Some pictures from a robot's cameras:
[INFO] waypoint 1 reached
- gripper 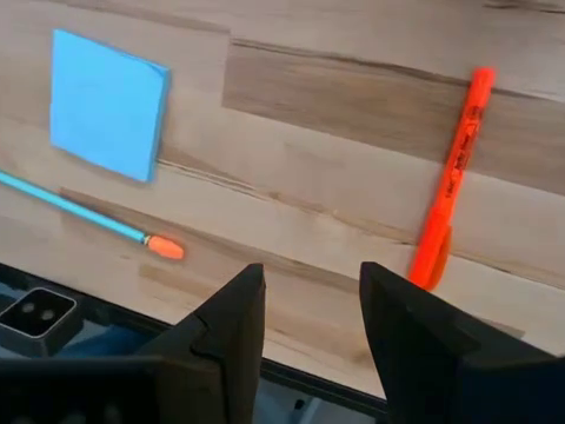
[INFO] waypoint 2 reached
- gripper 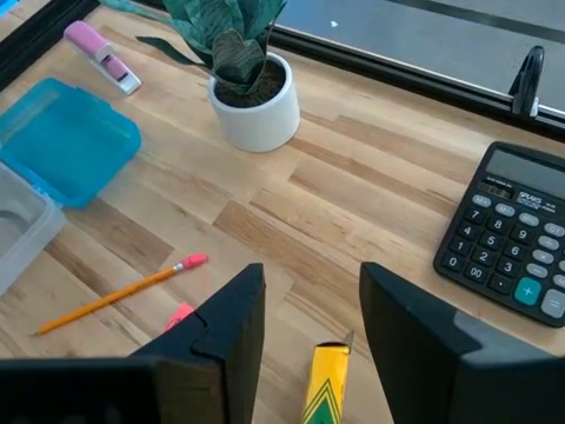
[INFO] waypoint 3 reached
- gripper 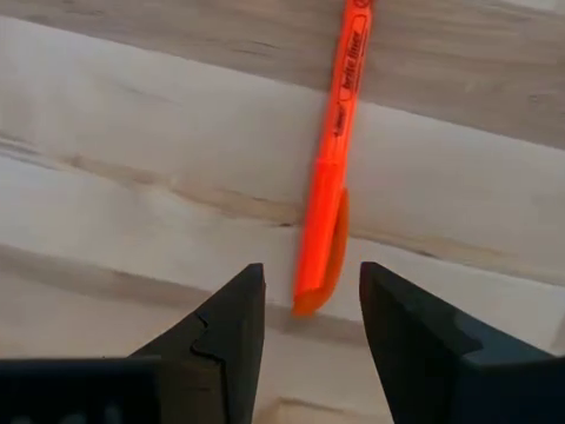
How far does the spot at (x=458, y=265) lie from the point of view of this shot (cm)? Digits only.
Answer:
15.8
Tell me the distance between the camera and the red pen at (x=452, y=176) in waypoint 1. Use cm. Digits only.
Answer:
20.8
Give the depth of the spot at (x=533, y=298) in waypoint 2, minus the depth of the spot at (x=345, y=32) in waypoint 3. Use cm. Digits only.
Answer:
20.0
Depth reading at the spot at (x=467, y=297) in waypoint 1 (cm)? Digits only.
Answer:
23.8
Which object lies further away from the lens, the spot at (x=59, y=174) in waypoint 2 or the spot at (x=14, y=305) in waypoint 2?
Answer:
spot at (x=59, y=174) in waypoint 2
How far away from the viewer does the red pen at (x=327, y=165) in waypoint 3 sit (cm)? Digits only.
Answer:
14.3
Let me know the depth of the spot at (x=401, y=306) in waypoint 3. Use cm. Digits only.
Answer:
7.6
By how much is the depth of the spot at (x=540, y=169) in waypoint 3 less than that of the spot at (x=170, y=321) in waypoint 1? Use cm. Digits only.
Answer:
16.3
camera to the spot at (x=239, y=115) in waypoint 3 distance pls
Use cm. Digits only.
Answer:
14.3
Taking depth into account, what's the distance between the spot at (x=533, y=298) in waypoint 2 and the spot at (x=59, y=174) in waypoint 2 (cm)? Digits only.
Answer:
56.2
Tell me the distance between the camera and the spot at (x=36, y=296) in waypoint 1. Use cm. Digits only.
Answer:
30.5
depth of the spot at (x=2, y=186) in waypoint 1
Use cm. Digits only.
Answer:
29.7
